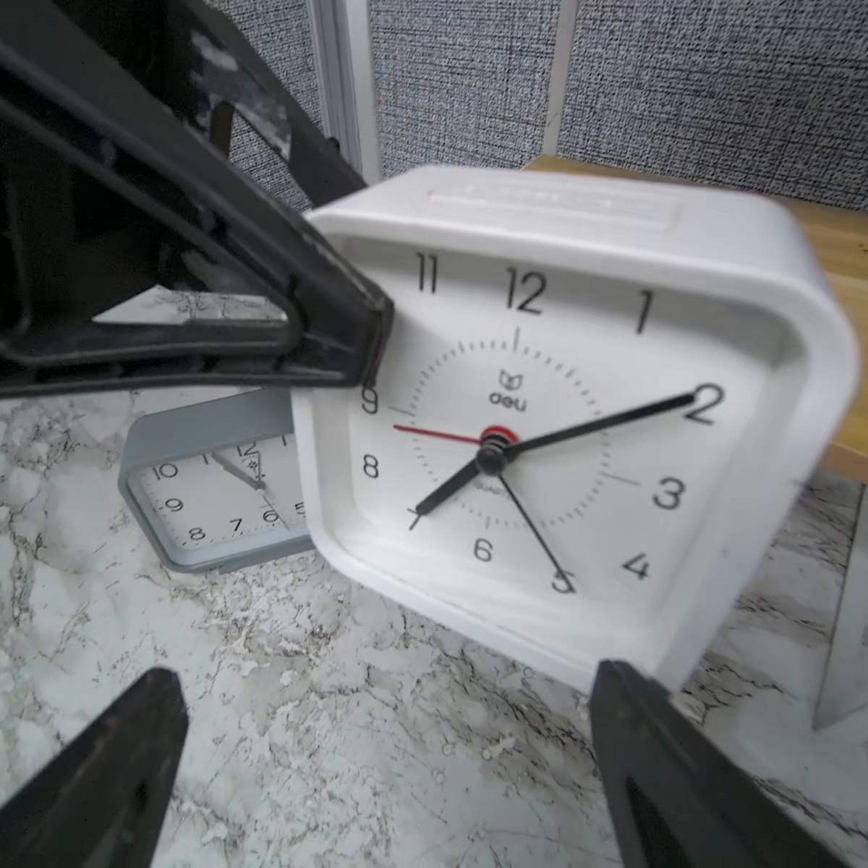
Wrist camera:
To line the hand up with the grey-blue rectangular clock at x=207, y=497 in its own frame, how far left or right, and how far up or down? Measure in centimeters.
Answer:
Move the gripper 12.0 centimeters to the left and 9.5 centimeters down.
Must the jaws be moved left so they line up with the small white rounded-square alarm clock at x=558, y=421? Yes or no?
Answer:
no
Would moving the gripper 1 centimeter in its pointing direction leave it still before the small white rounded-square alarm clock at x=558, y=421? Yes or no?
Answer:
yes
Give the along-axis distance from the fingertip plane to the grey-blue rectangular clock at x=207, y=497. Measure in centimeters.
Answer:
20.0 centimeters along the approach axis.
